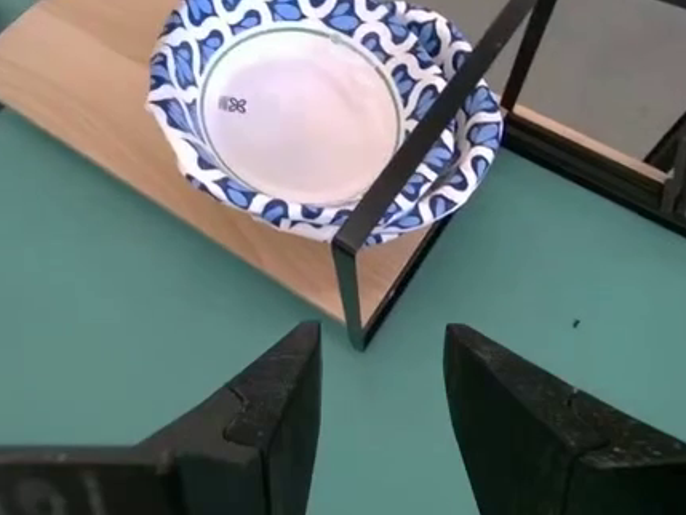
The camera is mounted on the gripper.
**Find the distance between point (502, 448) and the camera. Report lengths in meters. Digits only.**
0.076

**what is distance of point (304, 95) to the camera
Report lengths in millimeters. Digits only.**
363

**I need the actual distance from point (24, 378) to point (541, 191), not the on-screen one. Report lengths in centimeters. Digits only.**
40.7

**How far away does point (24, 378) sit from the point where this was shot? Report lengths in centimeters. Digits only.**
36.8

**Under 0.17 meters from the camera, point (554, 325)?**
No.

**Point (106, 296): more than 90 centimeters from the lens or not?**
No.

